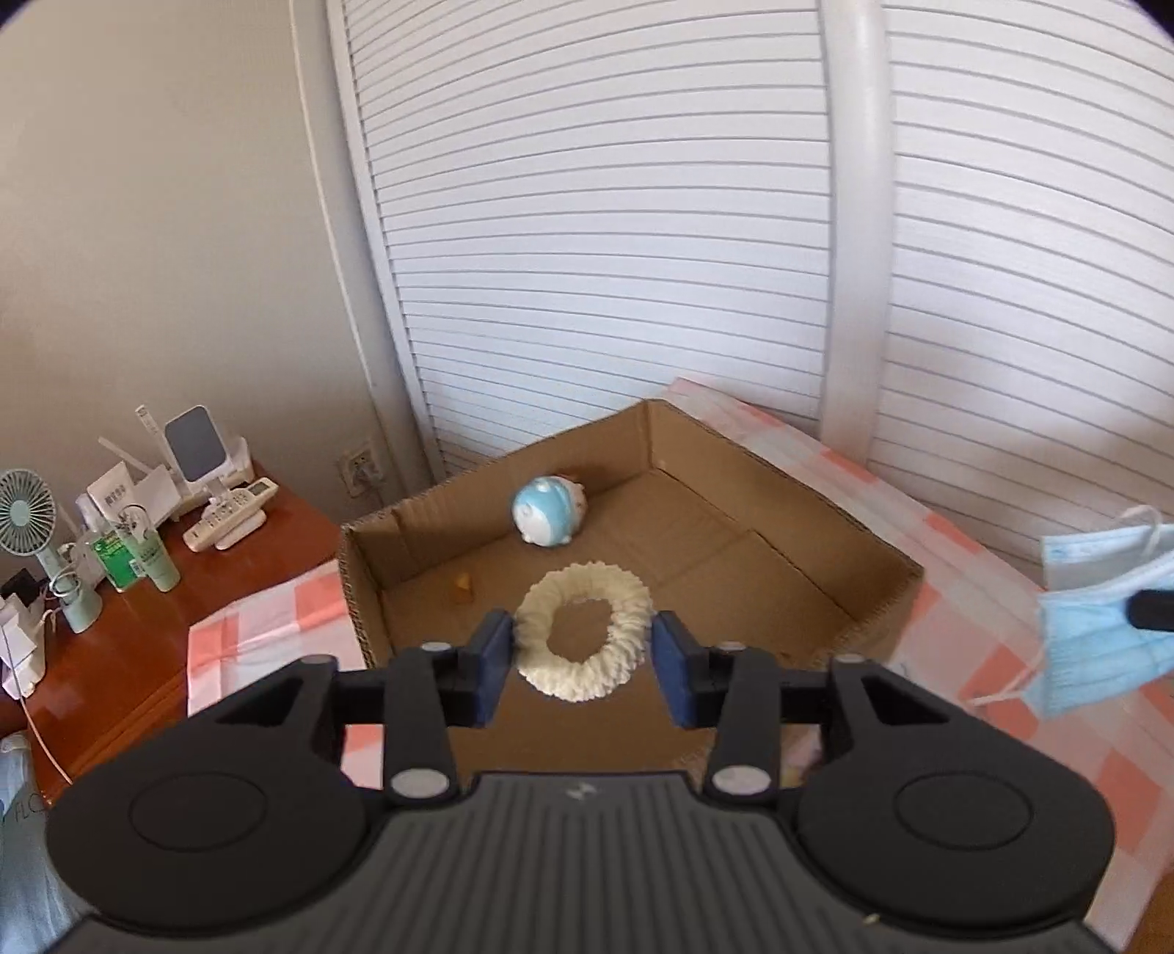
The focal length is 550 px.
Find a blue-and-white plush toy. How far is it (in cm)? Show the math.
Position in the image: (547, 511)
Endpoints: (511, 511), (585, 511)
Size in the image = 585 − 511 = 74 px
Physical size ≈ 5.0 cm
Distance from the camera = focal length × physical size / size in the image = 550 × 5.0 / 74 = 37.2 cm
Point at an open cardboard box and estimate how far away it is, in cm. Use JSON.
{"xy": [793, 492], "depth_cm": 30.7}
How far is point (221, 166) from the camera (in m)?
0.58
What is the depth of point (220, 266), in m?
0.65
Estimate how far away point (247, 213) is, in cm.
65.3
